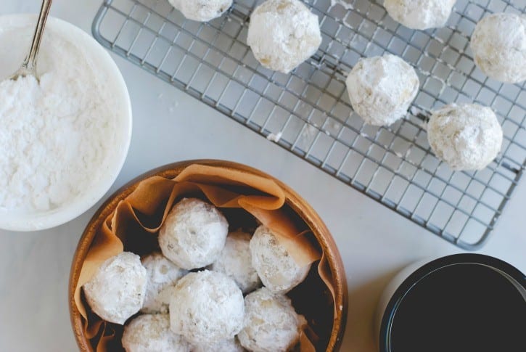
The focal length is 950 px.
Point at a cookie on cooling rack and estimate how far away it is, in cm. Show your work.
Pixel: (465, 136)
Endpoints: (427, 125), (501, 145)
Apparent span = sqrt((501 - 427)^2 + (145 - 125)^2) = 77 px
Physical span ≈ 3.8 cm
Distance = focal length * physical span / apparent span = 950 * 3.8 / 77 = 46.9 cm
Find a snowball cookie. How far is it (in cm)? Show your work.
Pixel: (207, 308)
Endpoints: (170, 310), (244, 305)
Apparent span = sqrt((244 - 170)^2 + (310 - 305)^2) = 74 px
Physical span ≈ 3.6 cm
Distance = focal length * physical span / apparent span = 950 * 3.6 / 74 = 46.2 cm
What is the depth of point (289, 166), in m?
0.52
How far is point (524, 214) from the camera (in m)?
0.52
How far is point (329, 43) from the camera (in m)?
0.50
